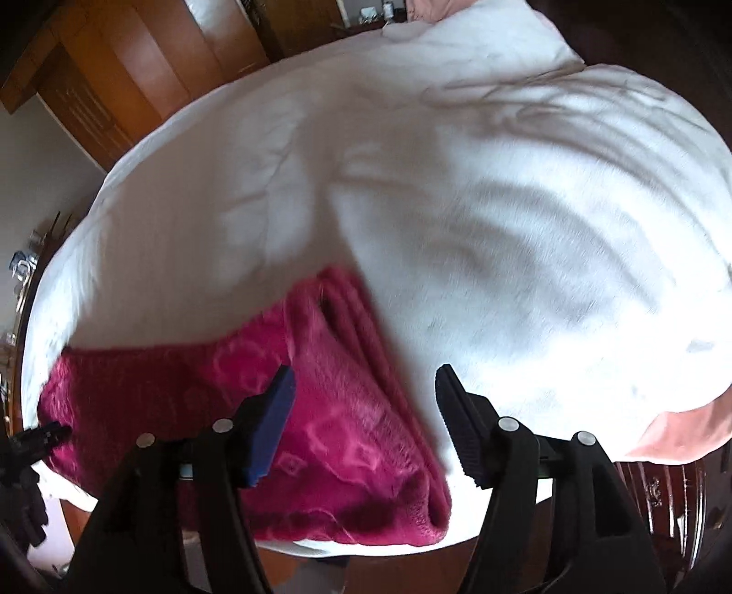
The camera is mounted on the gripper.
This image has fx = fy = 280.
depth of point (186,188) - 34.7 cm.
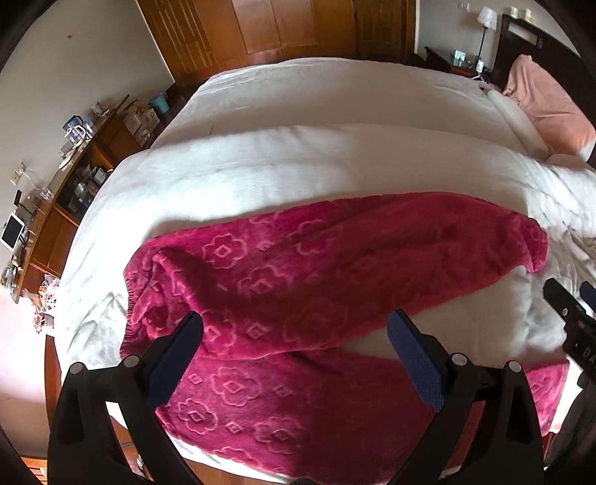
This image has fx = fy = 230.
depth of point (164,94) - 214.6 cm.
